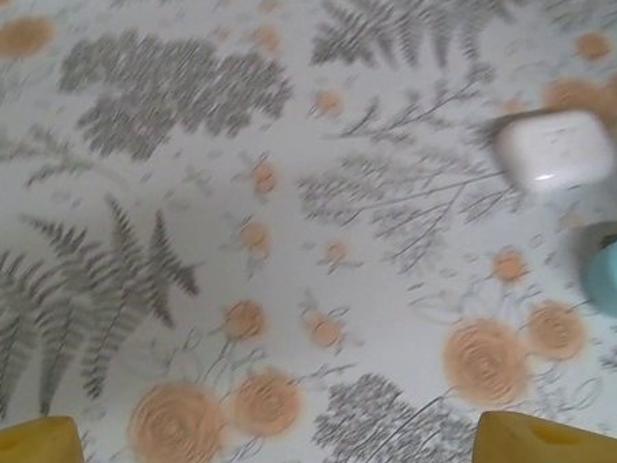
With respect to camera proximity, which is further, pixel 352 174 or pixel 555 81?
pixel 555 81

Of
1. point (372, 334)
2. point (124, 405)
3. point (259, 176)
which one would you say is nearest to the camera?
point (124, 405)

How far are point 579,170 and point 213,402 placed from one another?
0.221m

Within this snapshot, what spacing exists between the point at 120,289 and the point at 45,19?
179mm

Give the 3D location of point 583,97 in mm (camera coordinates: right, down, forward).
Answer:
(167, -82, 338)

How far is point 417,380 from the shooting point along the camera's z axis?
25.0 centimetres

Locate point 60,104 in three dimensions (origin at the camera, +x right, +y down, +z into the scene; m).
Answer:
(-0.137, -0.070, 0.284)

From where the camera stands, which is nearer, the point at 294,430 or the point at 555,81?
the point at 294,430

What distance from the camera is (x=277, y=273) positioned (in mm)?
262

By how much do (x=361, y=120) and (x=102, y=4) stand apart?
17.4 cm

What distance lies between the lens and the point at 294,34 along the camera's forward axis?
0.328 meters

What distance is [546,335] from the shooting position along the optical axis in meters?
0.269

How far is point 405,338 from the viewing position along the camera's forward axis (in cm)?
25.7

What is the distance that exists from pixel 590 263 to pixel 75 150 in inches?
10.96

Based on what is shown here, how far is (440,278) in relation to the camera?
0.896 ft

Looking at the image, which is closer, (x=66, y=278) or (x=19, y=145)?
(x=66, y=278)

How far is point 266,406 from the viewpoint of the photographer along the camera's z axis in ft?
0.771

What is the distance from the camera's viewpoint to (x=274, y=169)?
0.939 feet

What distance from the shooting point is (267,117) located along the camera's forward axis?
29.9 centimetres

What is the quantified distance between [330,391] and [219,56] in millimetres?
200

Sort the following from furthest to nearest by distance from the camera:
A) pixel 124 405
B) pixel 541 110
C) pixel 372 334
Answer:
pixel 541 110, pixel 372 334, pixel 124 405

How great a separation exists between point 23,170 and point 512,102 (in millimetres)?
280

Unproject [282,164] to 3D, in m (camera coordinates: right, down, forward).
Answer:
(-0.014, -0.036, 0.288)
